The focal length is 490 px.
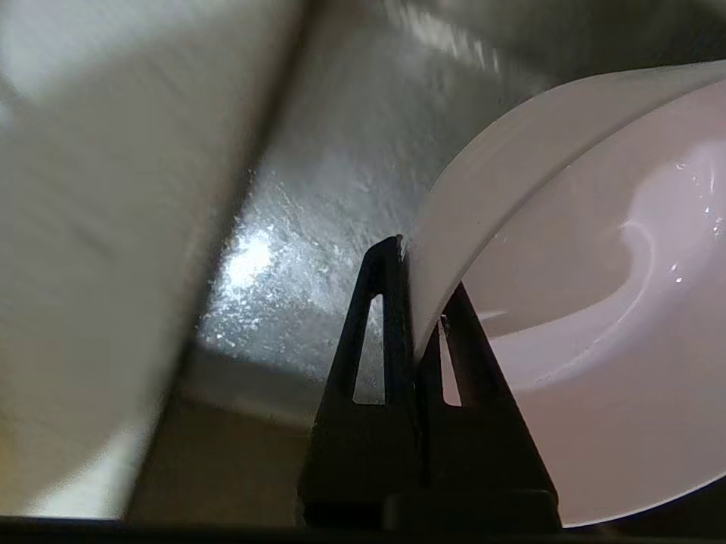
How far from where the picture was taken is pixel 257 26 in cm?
18.8

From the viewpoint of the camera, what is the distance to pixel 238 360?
0.448 metres

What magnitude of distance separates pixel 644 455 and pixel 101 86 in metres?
0.230

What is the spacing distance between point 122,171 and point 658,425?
21.5 cm

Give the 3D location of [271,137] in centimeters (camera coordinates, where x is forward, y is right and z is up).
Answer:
(38.6, -7.3, 10.6)

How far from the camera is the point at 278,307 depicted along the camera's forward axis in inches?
17.22

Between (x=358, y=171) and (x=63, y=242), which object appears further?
(x=358, y=171)

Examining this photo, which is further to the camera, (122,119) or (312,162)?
(312,162)

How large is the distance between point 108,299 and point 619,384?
203 millimetres

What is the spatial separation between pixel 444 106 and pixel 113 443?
1.094 ft

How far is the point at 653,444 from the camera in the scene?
159 mm

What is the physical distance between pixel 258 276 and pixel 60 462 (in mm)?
223

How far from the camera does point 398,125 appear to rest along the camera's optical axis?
1.306 ft

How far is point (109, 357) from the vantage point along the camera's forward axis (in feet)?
0.701

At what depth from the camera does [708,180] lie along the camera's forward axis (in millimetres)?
145

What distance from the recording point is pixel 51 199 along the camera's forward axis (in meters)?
0.188

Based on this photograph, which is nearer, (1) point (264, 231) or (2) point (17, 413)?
(2) point (17, 413)

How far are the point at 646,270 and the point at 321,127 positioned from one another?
0.281 meters

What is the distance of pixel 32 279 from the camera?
196mm

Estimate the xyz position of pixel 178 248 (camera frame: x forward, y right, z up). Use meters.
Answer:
(0.207, -0.079, 0.010)

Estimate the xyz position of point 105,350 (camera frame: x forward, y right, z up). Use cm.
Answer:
(21.2, -11.4, -3.4)
